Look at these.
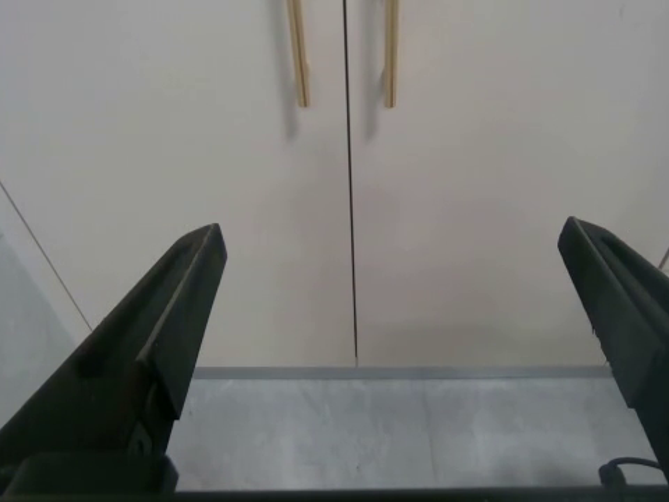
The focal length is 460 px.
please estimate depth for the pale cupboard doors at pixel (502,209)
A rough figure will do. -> about 511 mm
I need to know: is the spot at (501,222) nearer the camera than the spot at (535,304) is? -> yes
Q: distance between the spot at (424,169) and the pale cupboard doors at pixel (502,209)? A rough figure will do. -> about 109 mm
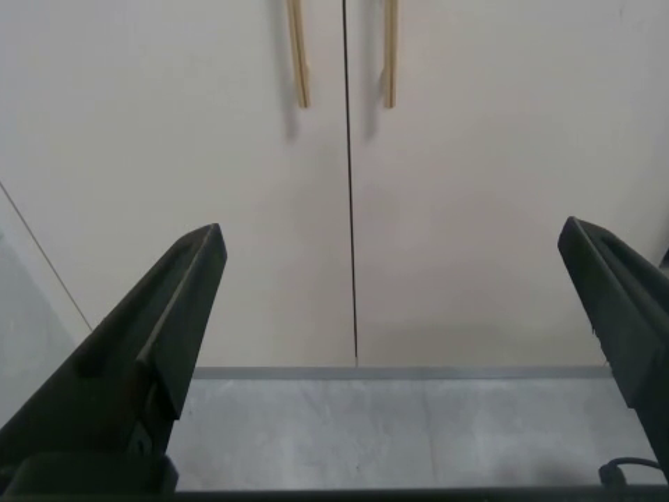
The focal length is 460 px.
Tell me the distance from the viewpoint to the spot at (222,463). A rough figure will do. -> about 738 mm
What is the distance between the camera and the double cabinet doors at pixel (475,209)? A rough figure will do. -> about 513 mm
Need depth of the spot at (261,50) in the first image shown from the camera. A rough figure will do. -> about 405 mm
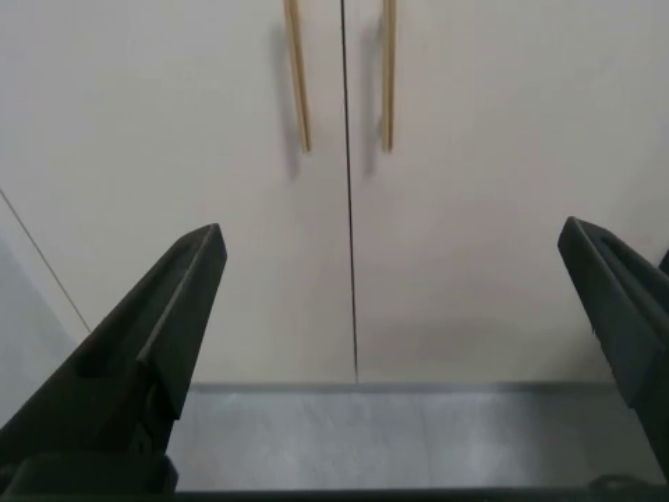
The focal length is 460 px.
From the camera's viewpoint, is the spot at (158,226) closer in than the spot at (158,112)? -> no
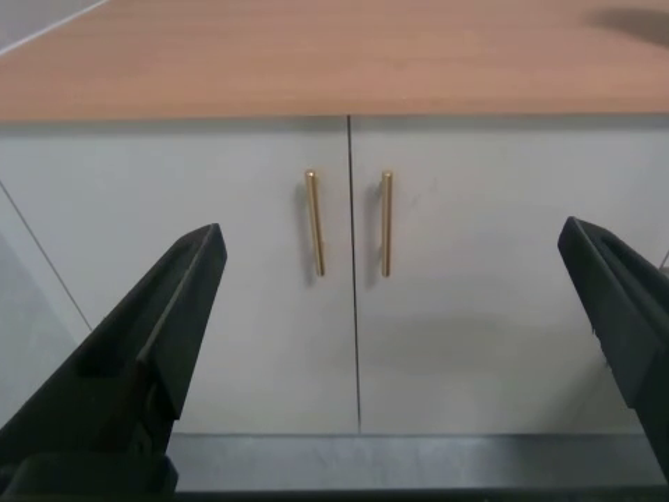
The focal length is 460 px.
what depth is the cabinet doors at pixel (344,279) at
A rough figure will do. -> about 577 mm
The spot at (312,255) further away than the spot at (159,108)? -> yes
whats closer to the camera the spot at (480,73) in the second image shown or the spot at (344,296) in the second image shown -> the spot at (480,73) in the second image shown
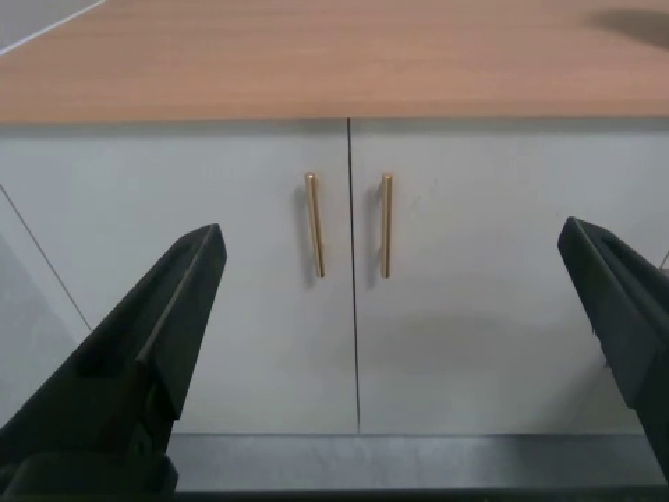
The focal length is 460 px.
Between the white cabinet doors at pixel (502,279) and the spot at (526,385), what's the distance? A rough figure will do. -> about 273 mm
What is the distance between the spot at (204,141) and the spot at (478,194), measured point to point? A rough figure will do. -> about 286 mm
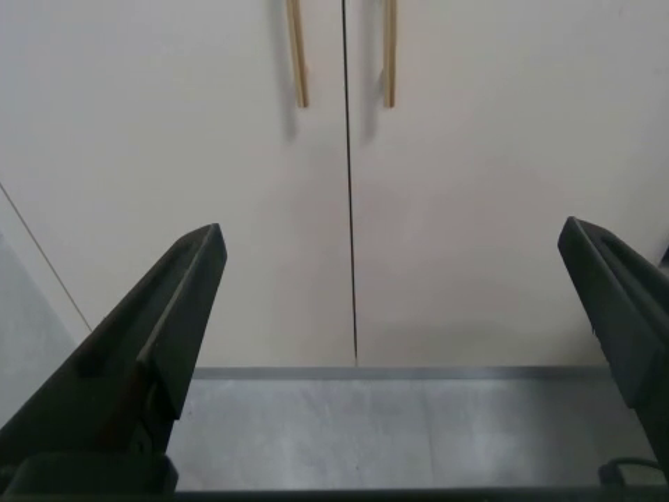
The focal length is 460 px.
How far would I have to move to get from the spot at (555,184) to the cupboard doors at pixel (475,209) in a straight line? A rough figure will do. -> about 89 mm
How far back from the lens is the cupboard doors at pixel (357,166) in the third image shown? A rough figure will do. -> about 474 mm
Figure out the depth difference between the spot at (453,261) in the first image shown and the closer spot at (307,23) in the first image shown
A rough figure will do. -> about 176 mm
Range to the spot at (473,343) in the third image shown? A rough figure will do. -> about 671 mm
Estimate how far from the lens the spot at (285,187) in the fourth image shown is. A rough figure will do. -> about 486 mm
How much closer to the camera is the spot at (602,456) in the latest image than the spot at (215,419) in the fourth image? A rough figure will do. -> 118 mm
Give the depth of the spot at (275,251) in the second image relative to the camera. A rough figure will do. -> about 560 mm
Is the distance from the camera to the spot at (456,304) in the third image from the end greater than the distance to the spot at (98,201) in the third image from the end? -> yes
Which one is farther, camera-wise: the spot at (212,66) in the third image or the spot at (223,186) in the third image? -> the spot at (223,186) in the third image
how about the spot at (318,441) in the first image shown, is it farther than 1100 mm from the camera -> no
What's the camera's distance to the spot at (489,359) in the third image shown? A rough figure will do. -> about 695 mm
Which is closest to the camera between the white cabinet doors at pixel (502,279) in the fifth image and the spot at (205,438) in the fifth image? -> the white cabinet doors at pixel (502,279) in the fifth image
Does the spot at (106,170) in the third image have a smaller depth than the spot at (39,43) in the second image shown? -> no
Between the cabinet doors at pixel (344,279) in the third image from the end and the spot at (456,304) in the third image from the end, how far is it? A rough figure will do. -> about 158 mm
